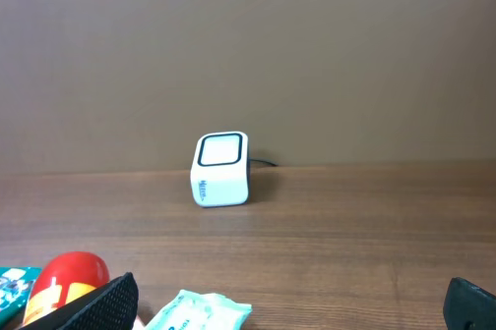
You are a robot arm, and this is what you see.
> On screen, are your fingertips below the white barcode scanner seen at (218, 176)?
yes
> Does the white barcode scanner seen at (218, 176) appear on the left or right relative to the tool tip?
left
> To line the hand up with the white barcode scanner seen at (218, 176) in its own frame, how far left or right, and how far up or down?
left 11.6 cm, then down 13.7 cm
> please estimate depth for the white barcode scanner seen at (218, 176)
49.9 cm
